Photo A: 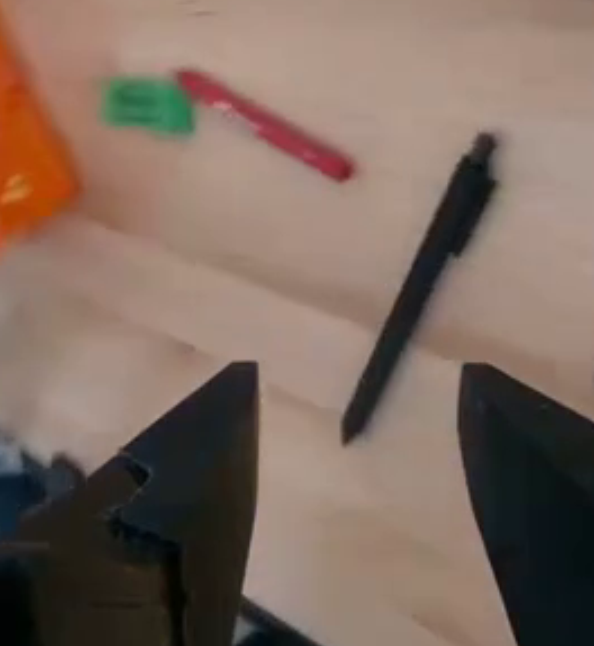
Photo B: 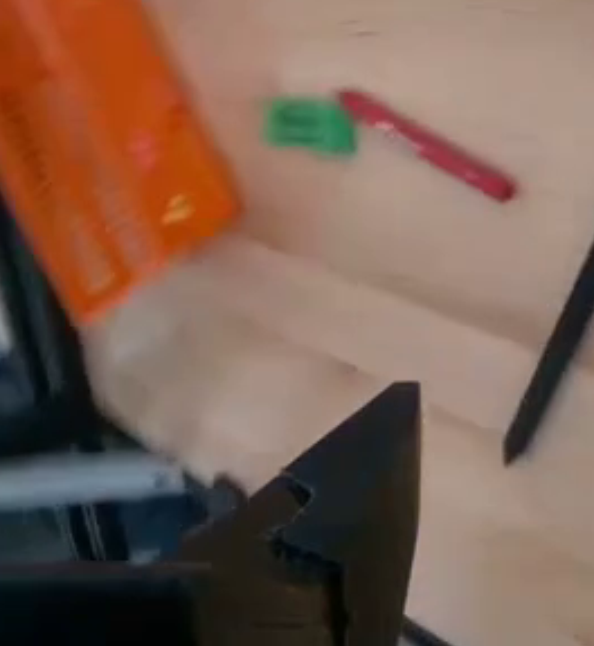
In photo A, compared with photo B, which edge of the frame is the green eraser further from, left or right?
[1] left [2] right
2

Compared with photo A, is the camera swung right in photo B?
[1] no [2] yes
1

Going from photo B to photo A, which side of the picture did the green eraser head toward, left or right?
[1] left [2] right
1

